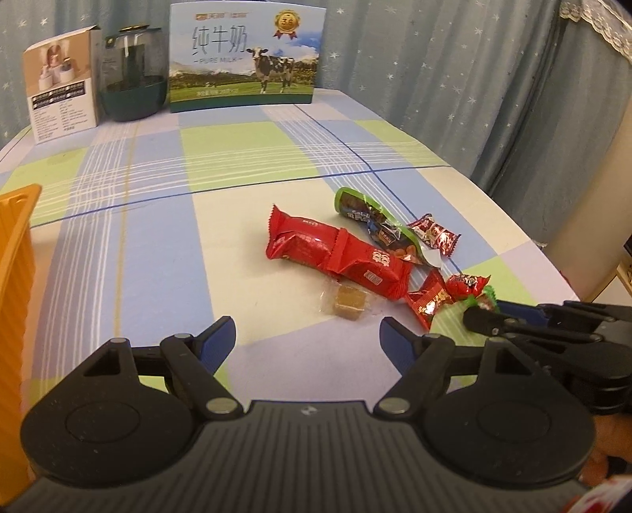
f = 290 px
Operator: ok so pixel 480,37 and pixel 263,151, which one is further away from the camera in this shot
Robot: pixel 480,37
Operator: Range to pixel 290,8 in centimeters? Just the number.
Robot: 38.3
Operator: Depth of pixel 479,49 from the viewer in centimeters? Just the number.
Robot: 74.6
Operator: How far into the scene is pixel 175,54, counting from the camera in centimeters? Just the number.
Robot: 36.7
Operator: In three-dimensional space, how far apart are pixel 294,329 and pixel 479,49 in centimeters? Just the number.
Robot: 113.8
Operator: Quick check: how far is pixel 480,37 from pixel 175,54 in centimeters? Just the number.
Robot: 99.6
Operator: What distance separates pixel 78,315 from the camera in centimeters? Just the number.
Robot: 16.3
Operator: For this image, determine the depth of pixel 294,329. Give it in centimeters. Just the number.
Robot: 19.2
